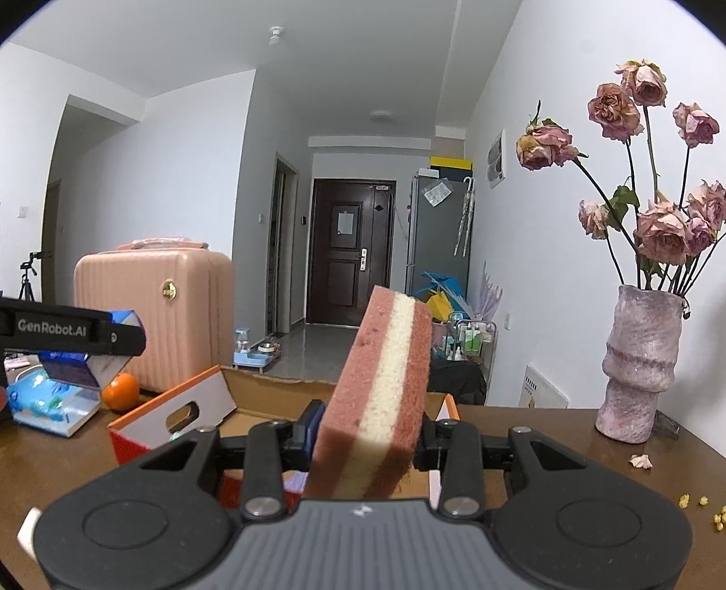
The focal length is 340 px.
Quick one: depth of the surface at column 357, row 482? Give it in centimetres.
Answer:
About 9.6 cm
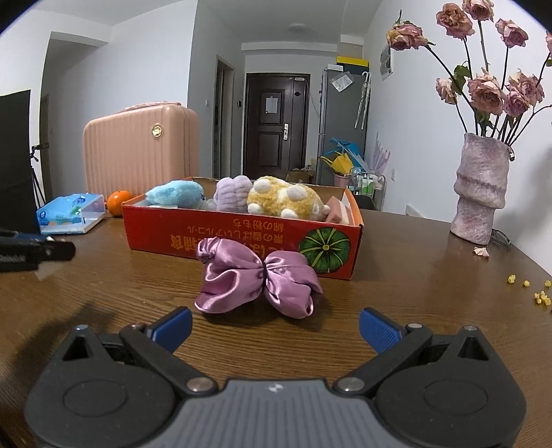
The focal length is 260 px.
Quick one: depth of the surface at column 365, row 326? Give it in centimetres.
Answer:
About 12.4 cm
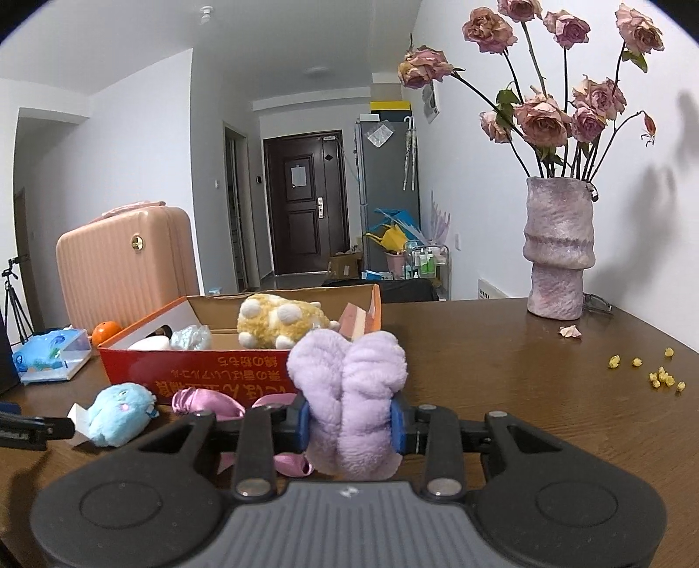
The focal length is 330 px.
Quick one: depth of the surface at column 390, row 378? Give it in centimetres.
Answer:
About 12.0 cm
